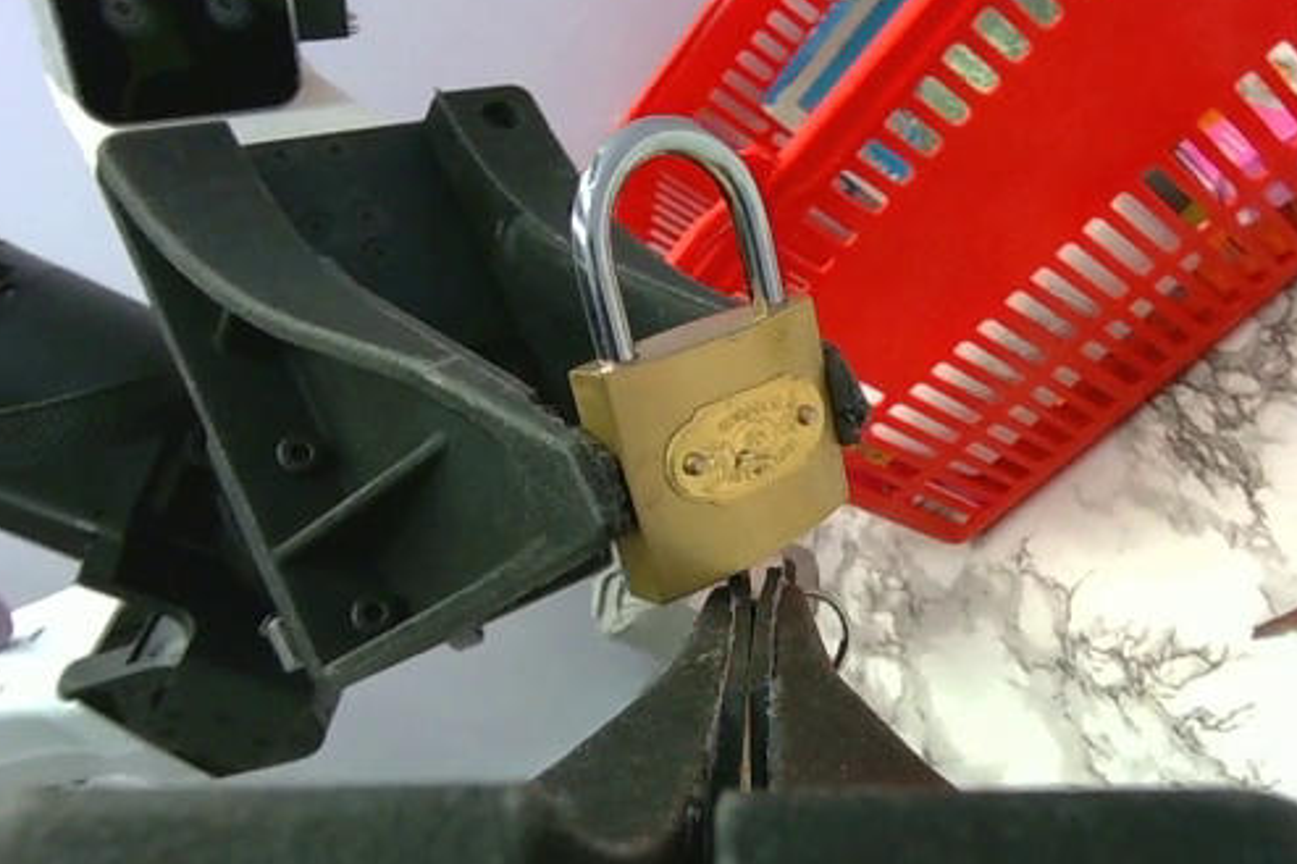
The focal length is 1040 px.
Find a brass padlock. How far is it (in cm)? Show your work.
Pixel: (712, 413)
Edge pixels: (626, 126), (756, 562)
Apparent size = √((756 − 626)² + (562 − 126)²) = 455 px
Physical size ≈ 5.9 cm
Depth = focal length × physical size ÷ apparent size = 1040 × 5.9 ÷ 455 = 13.5 cm
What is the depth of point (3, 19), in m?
0.54
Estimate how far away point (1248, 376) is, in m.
0.47
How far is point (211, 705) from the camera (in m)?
0.28
